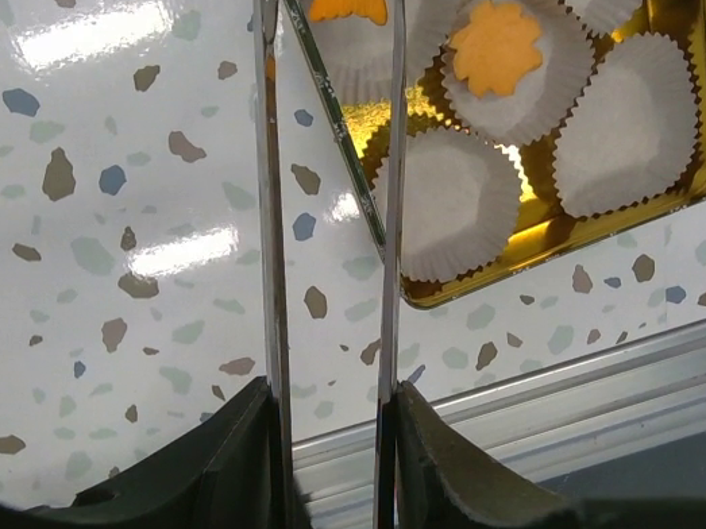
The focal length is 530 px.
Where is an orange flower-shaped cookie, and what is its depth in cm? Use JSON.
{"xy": [496, 51], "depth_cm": 24.3}
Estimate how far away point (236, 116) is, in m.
0.261
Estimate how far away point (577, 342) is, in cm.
33.9
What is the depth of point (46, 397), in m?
0.306
